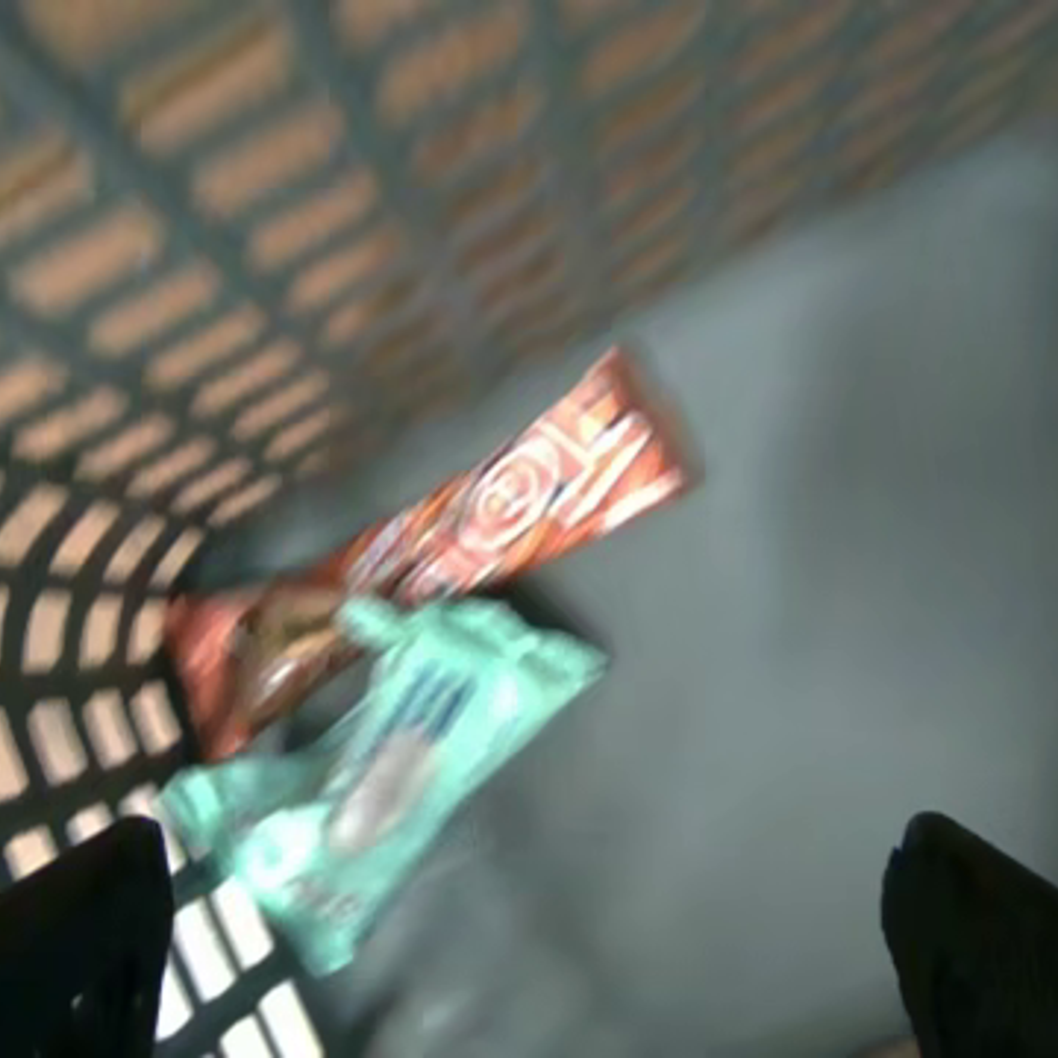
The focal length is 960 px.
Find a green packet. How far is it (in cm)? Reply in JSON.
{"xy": [318, 821], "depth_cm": 27.1}
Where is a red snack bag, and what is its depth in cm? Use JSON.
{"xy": [592, 468], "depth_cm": 29.4}
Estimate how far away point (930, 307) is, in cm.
30.7
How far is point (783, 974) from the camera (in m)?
0.292
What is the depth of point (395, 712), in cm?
27.5
